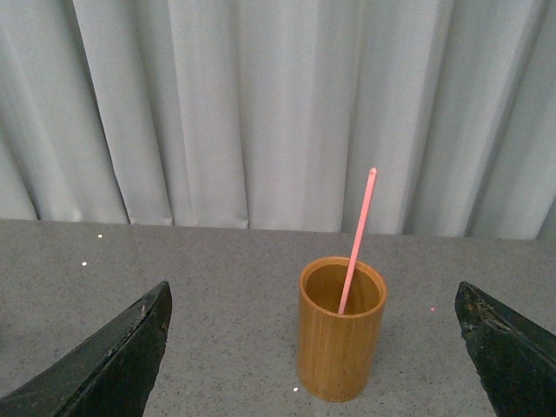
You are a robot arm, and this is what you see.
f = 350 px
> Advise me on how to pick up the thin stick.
Pinch it gently near the top.
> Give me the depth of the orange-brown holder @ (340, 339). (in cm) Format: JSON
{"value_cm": 30.9}
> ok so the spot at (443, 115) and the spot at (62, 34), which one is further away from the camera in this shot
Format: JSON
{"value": "spot at (443, 115)"}
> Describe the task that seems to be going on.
A gripper seems to be putting a pink stick into a cup or taking it out.
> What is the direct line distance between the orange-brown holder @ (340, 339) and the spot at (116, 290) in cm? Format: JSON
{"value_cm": 34.9}
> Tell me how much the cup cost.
Can't tell from the photo.
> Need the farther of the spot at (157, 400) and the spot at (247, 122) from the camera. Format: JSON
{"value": "spot at (247, 122)"}
